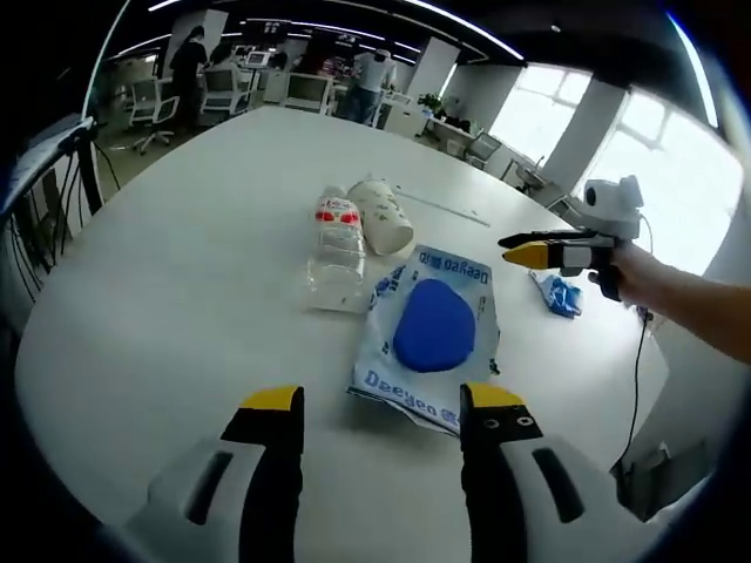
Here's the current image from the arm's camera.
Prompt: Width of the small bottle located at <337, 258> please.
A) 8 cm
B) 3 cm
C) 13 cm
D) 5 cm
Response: D)

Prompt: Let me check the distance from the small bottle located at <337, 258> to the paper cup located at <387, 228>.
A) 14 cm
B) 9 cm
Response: B)

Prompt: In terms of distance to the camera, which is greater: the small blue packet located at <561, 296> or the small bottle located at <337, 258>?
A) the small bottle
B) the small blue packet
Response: B)

